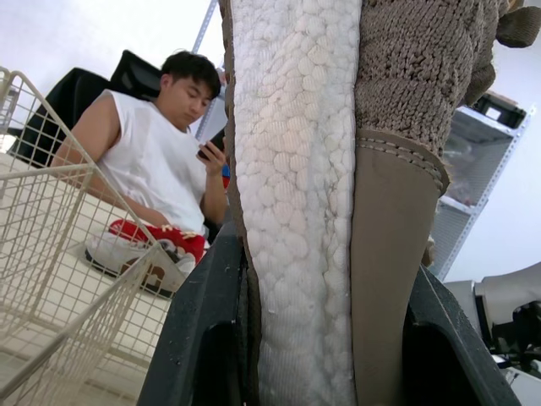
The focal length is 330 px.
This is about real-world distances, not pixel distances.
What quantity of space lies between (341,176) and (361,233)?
11 millimetres

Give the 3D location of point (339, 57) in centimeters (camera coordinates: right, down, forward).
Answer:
(1.4, -3.0, 7.0)

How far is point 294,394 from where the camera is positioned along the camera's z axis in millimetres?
60

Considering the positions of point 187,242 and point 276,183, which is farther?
point 187,242

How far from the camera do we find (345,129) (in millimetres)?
66

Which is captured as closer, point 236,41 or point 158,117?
point 236,41

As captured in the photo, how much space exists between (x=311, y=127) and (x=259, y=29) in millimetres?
28

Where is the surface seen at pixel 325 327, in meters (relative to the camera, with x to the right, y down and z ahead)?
(0.009, 0.023, 0.060)

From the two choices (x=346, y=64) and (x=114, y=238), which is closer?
(x=346, y=64)

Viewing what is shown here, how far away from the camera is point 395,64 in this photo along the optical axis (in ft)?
0.226

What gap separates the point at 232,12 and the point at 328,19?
2.4 centimetres

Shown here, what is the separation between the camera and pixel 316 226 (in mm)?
62

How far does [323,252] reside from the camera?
0.061 m

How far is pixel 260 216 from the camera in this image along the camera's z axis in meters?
0.064

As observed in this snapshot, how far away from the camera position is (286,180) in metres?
0.063

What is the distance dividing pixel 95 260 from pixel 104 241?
0.090ft

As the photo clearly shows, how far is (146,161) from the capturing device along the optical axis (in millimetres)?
989

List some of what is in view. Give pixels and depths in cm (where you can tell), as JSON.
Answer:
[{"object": "phone", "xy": [219, 139]}, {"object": "black office chair", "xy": [67, 101]}, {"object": "person", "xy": [161, 161], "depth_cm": 102.8}]
